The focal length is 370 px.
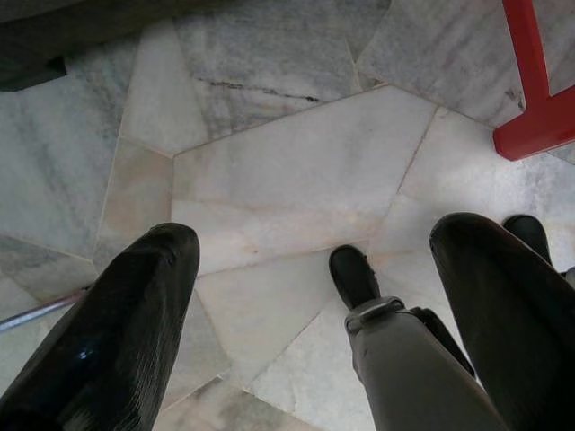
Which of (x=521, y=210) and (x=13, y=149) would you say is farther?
(x=13, y=149)

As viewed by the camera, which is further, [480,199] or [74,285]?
[74,285]

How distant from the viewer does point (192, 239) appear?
0.10 metres

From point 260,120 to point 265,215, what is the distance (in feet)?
0.56

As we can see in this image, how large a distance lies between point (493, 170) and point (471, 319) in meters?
0.62

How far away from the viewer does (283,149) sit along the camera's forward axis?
2.133 feet

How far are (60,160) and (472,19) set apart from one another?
77.5 cm

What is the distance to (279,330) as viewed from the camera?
66.8cm

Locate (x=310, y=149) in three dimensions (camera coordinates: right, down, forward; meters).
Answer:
(0.035, -0.117, 0.645)

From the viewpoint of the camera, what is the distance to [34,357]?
0.185ft

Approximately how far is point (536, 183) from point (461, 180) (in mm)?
123

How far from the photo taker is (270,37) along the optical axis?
2.092ft

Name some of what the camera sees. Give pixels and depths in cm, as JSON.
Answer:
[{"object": "marble floor", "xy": [296, 171], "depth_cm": 65.0}]

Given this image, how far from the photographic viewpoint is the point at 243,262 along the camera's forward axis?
66.9cm

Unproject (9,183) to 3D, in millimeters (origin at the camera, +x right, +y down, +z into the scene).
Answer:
(-545, -63, 707)

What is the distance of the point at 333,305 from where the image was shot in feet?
2.15

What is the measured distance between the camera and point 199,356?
68.8cm
